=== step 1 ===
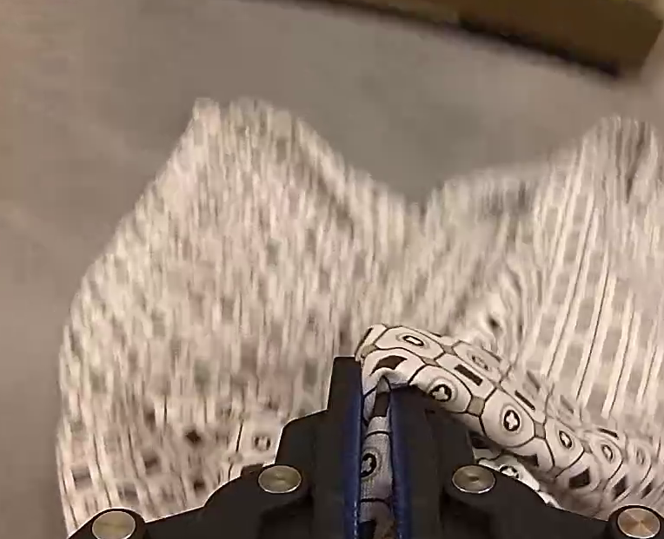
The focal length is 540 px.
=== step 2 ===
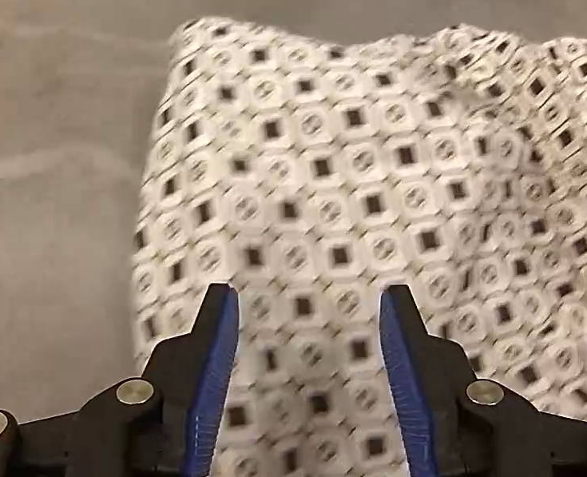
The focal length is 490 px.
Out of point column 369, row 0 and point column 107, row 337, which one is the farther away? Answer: That would be point column 369, row 0.
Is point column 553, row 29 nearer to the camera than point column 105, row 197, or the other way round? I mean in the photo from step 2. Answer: Pretty sure it's point column 105, row 197.
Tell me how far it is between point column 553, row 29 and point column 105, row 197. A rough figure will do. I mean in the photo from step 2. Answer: Approximately 27 cm.
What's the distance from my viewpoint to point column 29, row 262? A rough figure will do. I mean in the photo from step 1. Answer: Point column 29, row 262 sits about 25 cm away.
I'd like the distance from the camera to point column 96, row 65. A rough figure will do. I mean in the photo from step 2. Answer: Somewhere near 24 cm.
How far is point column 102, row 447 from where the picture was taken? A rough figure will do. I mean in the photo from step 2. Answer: Depth: 7 cm.
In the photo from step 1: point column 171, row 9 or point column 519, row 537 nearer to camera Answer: Point column 519, row 537 is closer.
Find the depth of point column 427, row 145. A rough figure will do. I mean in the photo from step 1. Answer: It's 40 cm away.
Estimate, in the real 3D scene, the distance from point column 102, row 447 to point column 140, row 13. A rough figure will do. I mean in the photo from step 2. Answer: Just about 27 cm.
